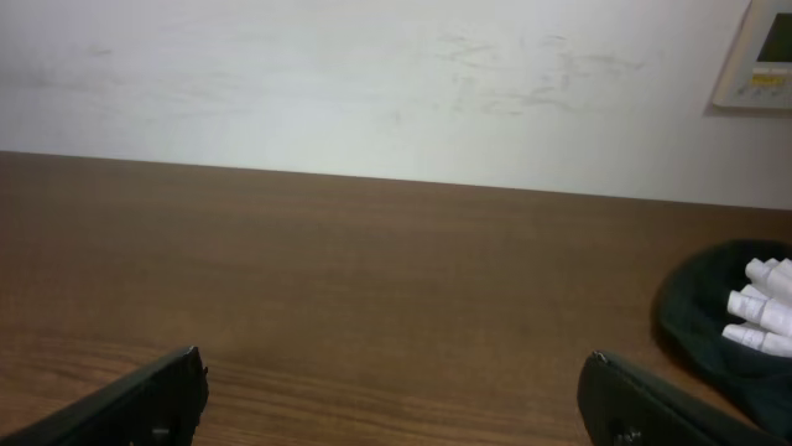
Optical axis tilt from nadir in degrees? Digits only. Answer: 61
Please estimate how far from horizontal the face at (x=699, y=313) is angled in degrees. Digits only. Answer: 6
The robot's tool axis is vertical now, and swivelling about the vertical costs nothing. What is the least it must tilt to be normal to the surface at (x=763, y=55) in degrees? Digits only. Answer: 90
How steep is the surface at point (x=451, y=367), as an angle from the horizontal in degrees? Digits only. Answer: 0
